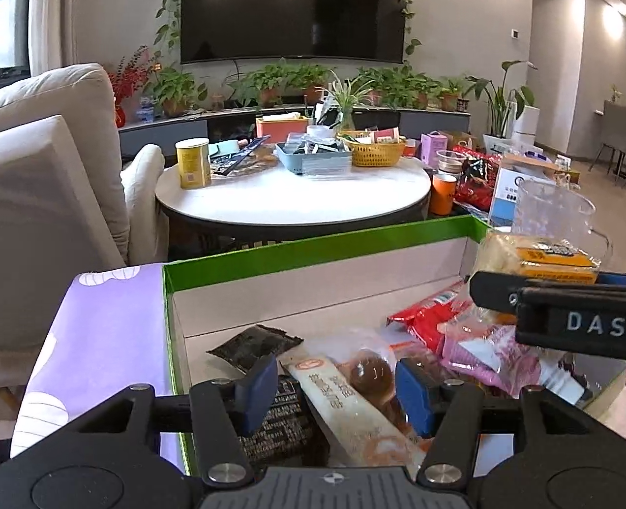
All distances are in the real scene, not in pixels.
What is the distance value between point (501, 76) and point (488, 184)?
251.7 centimetres

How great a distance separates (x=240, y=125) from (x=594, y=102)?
4.01 meters

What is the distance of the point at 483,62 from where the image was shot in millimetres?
2579

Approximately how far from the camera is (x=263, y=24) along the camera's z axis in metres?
2.03

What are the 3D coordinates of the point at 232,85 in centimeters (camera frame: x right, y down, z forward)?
(-53.1, -110.9, 219.9)

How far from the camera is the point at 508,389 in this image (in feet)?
0.57

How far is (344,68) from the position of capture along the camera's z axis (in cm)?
234.0

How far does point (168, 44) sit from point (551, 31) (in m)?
3.90

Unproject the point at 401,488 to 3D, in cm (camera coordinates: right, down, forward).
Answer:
(1.5, 4.0, 5.3)

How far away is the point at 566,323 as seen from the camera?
9.5cm

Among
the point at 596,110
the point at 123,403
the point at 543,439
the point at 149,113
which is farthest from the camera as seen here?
the point at 596,110

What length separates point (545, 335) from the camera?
10.2cm

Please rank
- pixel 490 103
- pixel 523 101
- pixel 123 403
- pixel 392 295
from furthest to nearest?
pixel 490 103 > pixel 523 101 > pixel 392 295 > pixel 123 403

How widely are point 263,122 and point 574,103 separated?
382.5cm

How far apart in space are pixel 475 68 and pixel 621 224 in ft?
5.59

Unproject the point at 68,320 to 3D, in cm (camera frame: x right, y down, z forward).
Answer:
(-22.5, 5.5, 28.0)

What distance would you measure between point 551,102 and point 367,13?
2.60 meters

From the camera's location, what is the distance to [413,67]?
8.068ft

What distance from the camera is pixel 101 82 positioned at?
0.43 metres

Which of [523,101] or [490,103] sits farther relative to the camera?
[490,103]

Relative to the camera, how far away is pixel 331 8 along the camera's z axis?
6.858 feet

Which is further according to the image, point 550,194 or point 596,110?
point 596,110

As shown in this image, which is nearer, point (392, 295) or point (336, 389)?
point (336, 389)
